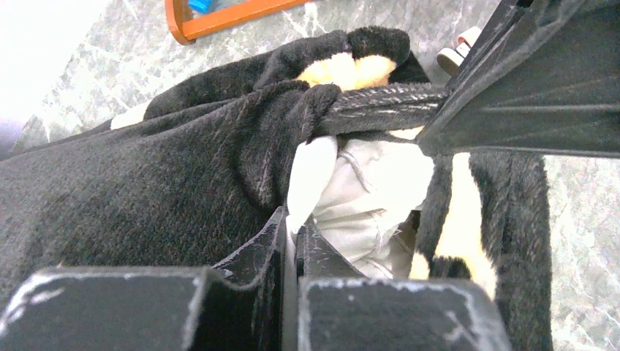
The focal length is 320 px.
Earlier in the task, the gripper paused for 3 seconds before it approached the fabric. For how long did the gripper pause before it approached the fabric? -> 3 seconds.
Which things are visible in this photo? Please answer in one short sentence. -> Dark fuzzy fabric with pale stripes, a crumpled white material, black gripper parts, and part of an orange-framed object are visible on a grey surface.
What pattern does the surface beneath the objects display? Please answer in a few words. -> A grey, marble-like mottled pattern.
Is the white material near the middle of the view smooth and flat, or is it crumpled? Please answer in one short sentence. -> The white material is crumpled.
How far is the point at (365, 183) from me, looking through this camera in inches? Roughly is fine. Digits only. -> 6
